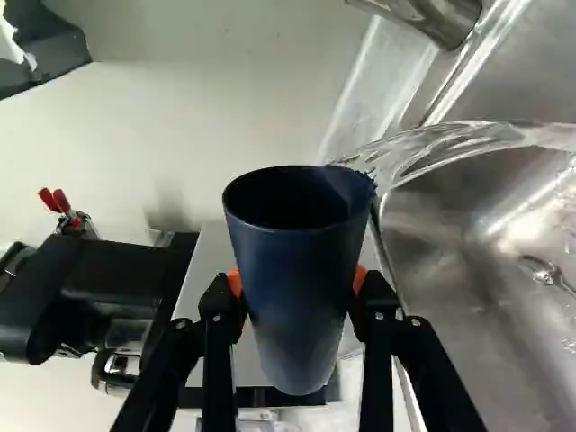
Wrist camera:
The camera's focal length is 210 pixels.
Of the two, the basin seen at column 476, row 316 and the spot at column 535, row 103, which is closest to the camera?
spot at column 535, row 103

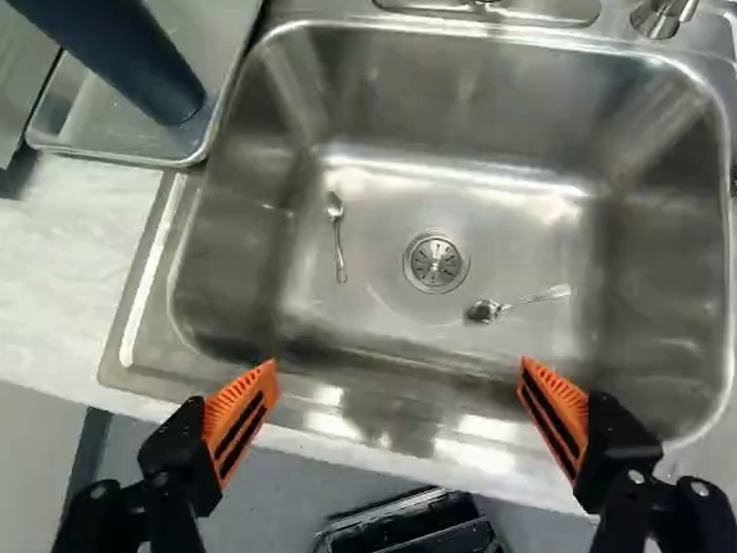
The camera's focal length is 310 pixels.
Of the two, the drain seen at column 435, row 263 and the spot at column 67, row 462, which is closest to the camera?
drain seen at column 435, row 263

